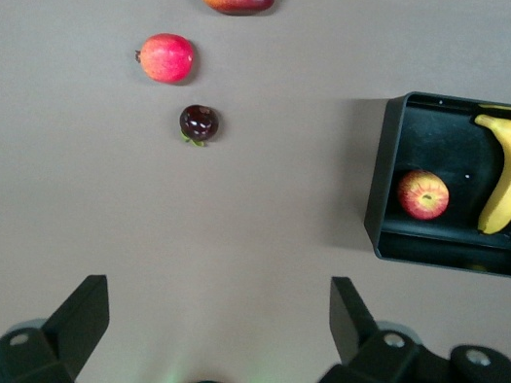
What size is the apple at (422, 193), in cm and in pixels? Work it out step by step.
Real size ≈ 7.7 cm
Endpoints: (404, 175), (442, 213)
Apparent size = √((442 − 404)² + (213 − 175)²) = 54 px
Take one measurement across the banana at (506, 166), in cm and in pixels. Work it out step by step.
Real size ≈ 15.9 cm
Endpoints: (505, 119), (509, 221)
Apparent size = √((509 − 505)² + (221 − 119)²) = 102 px
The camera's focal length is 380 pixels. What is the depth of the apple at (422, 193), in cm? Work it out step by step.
Depth = focal length × real size ÷ apparent size = 380 × 7.7 ÷ 54 = 54.2 cm
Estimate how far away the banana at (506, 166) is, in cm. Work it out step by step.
Depth = focal length × real size ÷ apparent size = 380 × 15.9 ÷ 102 = 59.2 cm
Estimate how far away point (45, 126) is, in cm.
65.0
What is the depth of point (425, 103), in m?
0.59
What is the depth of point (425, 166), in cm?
61.8
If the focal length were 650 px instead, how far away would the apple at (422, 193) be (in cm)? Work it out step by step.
Depth = focal length × real size ÷ apparent size = 650 × 7.7 ÷ 54 = 92.7 cm
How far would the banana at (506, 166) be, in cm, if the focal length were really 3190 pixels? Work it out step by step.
Depth = focal length × real size ÷ apparent size = 3190 × 15.9 ÷ 102 = 497.3 cm
